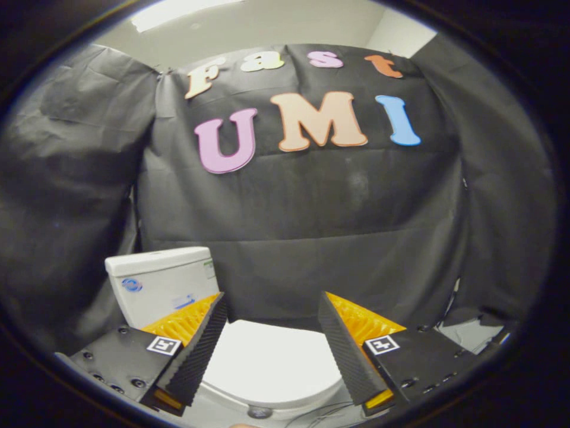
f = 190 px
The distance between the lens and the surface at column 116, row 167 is 55.9 centimeters.
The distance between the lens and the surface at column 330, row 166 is 65.7 centimeters.
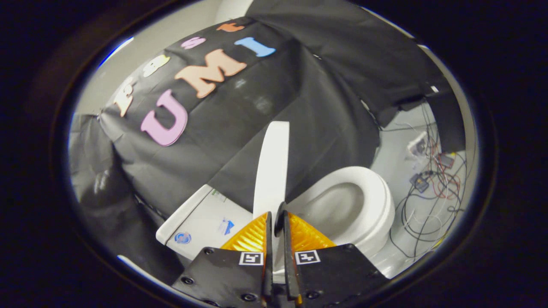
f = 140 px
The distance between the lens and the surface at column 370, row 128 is 85.3 centimeters.
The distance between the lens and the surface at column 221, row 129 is 60.7 centimeters.
